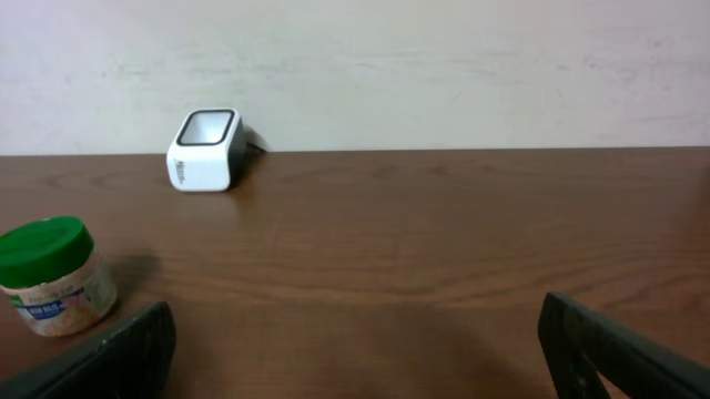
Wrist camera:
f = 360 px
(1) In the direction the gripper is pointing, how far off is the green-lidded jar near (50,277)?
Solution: About 5.9 in.
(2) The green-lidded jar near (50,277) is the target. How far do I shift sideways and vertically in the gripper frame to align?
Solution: Go 9.1 in to the left and 3.8 in down.
